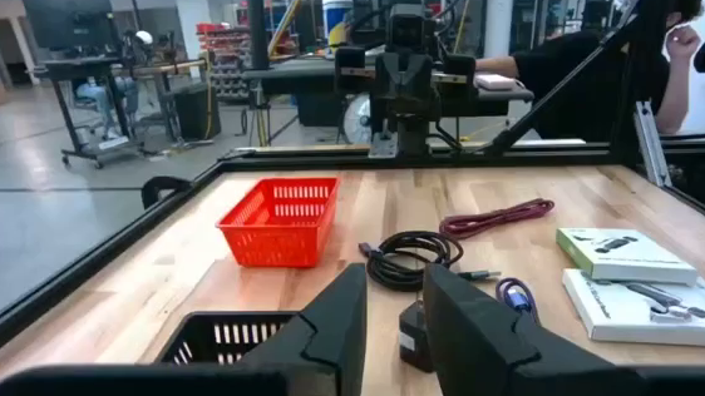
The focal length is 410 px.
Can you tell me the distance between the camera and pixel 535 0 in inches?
137.68

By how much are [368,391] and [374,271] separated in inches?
5.36

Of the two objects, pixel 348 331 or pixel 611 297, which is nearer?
pixel 348 331

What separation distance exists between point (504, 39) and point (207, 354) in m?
4.017

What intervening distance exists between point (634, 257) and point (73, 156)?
3724 millimetres

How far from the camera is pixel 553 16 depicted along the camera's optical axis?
3.568 m

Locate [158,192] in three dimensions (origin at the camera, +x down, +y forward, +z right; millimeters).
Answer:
(-9, 659, -313)

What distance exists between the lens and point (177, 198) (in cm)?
60.6

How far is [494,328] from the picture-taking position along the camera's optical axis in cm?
6.9

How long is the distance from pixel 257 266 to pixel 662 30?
68.3cm

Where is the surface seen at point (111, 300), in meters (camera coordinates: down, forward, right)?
(0.101, 0.399, -0.239)

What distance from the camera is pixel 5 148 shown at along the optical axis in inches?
137.25

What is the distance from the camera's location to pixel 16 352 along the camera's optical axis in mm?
338

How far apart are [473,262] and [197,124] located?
3.476m

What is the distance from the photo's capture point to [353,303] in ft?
0.258

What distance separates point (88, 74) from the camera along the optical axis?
311.0 cm

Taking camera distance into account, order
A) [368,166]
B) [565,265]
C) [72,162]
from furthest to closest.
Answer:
[72,162] → [368,166] → [565,265]

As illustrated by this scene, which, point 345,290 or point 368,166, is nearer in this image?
point 345,290

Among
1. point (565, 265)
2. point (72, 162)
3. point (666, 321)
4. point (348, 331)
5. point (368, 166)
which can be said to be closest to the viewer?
point (348, 331)

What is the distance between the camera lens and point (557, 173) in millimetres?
609

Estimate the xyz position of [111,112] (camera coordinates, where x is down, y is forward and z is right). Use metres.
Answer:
(-0.703, 3.358, -1.981)

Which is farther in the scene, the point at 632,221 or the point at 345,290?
the point at 632,221

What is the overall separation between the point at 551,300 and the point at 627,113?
46.1 cm
